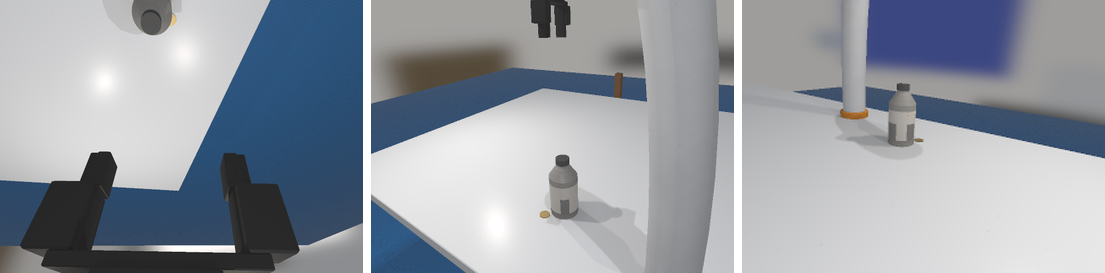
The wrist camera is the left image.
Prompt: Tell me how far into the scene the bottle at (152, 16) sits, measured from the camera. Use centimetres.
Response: Approximately 28.1 cm.

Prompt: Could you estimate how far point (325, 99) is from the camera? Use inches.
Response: Approximately 60.2 in.

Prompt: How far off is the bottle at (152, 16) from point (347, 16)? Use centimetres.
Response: Approximately 134.9 cm.

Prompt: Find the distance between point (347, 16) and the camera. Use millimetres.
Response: Approximately 1093 mm.

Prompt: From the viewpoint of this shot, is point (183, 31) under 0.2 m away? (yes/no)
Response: No.

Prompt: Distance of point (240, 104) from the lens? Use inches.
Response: Approximately 59.4 in.

